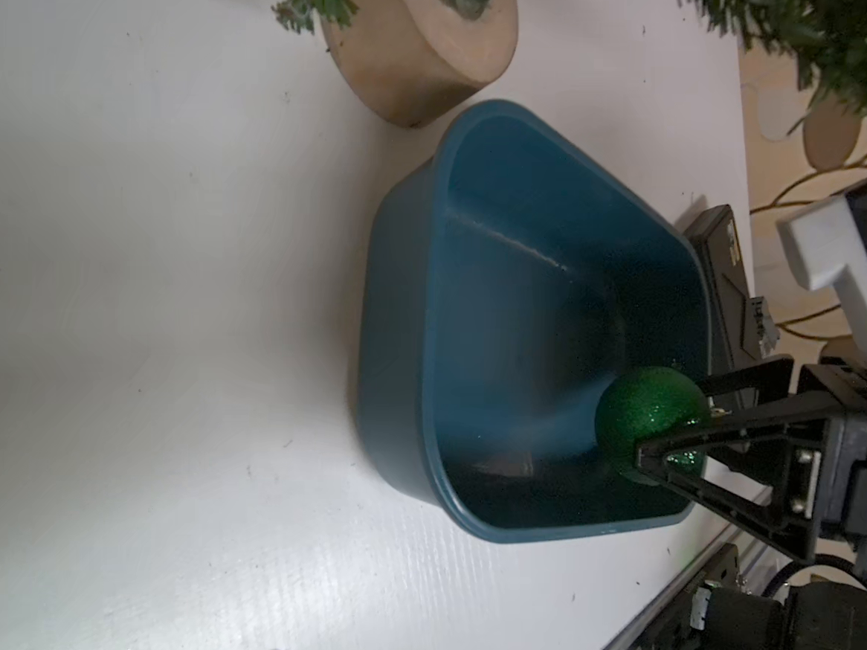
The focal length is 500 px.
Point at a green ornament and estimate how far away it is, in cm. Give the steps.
Pixel: (645, 407)
Endpoints: (610, 465), (682, 372)
Apparent span = √((682 - 610)² + (465 - 372)²) = 118 px
Physical span ≈ 6.1 cm
Depth = focal length × physical span / apparent span = 500 × 6.1 / 118 = 25.8 cm
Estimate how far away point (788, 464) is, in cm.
21.9
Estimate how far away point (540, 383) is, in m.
0.309
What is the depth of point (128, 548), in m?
0.162
